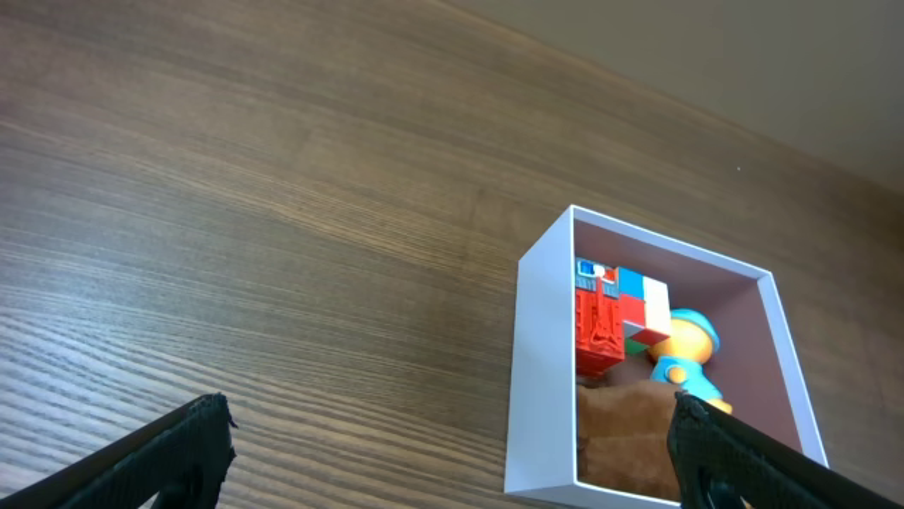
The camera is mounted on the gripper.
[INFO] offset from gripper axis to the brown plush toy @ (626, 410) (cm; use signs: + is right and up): (11.9, -16.0)
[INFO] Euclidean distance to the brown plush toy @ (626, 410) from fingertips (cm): 25.8
